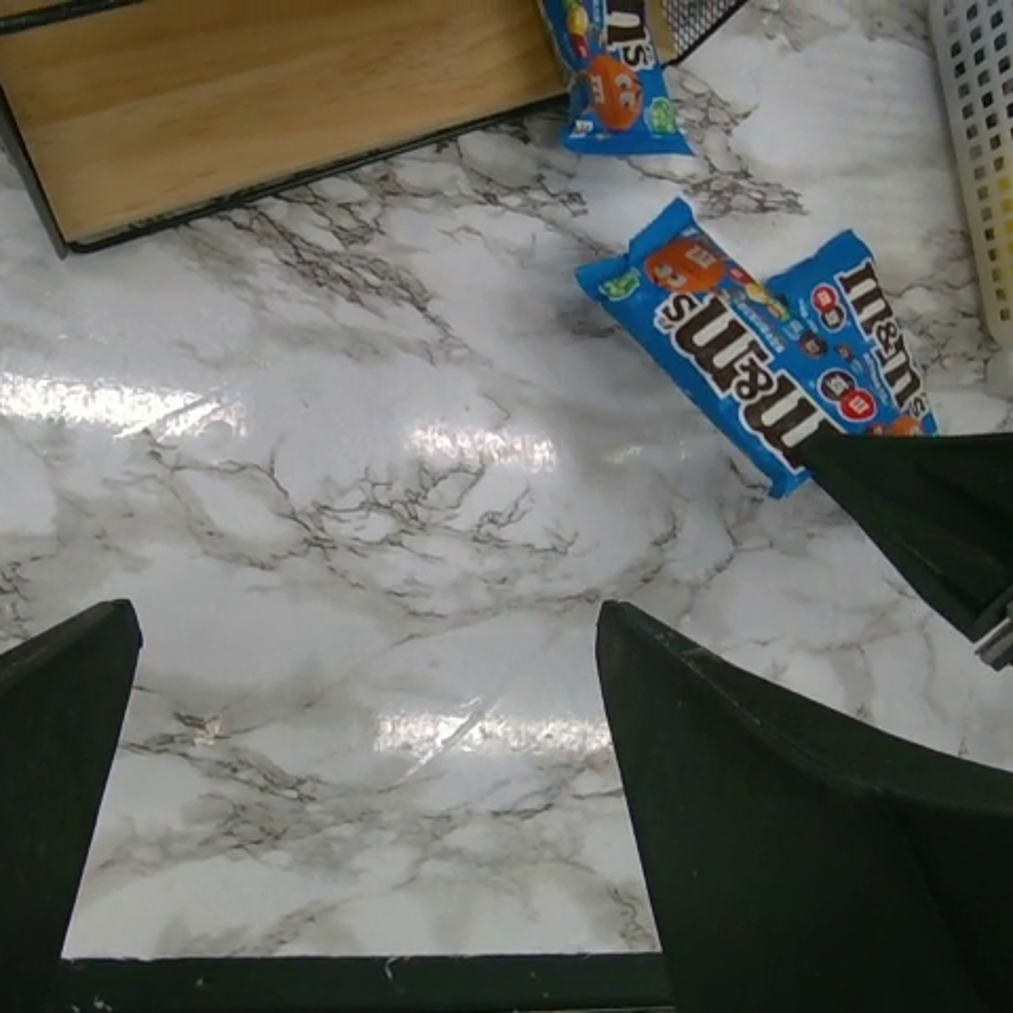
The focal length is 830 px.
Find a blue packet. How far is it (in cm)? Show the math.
Pixel: (775, 385)
Opposite edges: (647, 226), (836, 431)
Size in pixels = √((836 - 647)² + (431 - 226)²) = 279 px
Physical size ≈ 11.0 cm
Distance from the camera = focal length · physical size / size in pixels = 830 · 11.0 / 279 = 32.7 cm
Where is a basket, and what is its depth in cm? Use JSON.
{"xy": [999, 47], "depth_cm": 39.5}
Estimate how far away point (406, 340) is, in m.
0.366
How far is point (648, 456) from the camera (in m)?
0.396
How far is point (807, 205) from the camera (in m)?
0.415
